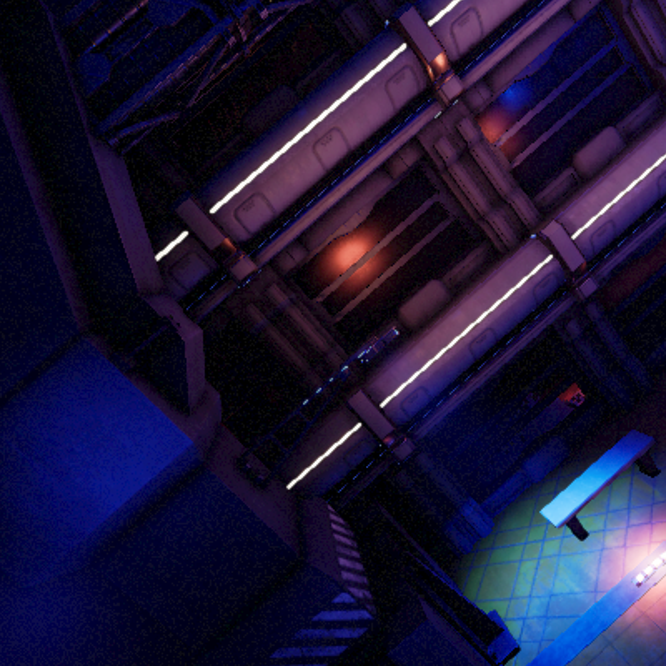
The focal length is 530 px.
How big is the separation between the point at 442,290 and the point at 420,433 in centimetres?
305

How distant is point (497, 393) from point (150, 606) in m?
8.17

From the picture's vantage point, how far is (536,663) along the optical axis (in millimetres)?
7989

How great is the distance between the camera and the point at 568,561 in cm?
925

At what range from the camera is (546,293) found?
10.6 metres

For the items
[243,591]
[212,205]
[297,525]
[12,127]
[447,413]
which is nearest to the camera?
[12,127]

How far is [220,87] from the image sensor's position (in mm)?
10796

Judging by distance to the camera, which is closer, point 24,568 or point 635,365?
point 24,568

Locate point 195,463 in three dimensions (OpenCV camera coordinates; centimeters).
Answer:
(-174, 173, 700)

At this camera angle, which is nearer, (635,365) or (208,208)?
(208,208)

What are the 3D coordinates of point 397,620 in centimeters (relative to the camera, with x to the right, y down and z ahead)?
(91, 404, 706)

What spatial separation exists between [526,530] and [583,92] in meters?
9.49

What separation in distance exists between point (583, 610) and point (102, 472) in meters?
7.73

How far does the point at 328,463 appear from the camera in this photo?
10.4m

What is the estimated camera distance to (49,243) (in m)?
6.39

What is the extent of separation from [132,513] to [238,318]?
4685mm

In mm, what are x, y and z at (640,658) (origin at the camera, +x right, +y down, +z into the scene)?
(4446, 4711, 6883)

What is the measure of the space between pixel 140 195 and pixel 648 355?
11457 millimetres

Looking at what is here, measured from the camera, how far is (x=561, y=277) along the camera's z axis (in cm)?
1056

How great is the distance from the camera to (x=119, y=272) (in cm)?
710

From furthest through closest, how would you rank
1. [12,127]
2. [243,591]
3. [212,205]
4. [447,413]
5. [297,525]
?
1. [447,413]
2. [212,205]
3. [297,525]
4. [243,591]
5. [12,127]

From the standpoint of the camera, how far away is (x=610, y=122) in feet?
38.0

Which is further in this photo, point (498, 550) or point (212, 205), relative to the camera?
point (498, 550)
